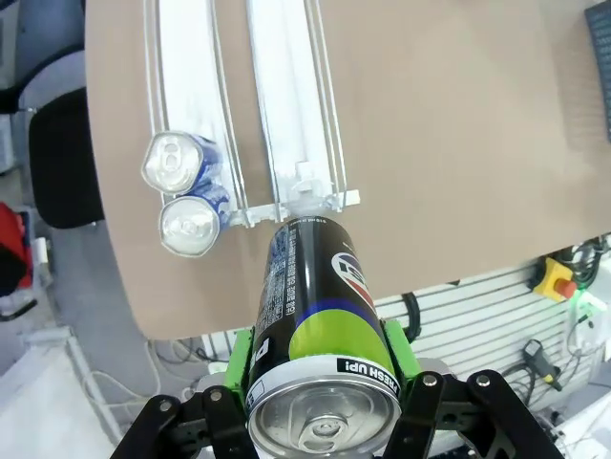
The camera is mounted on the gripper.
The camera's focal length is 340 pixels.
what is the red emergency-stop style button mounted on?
The red button is on a yellow housing.
what's the real distance the dark can at (x=310, y=297) to the point at (x=287, y=106)
31.6 cm
How do the dark can at (x=310, y=297) and the point at (x=287, y=106) compare, which is closer to the camera?
the dark can
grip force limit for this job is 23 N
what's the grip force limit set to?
23 N
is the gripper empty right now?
No, it's holding a can.
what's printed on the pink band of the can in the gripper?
band is green, not pink
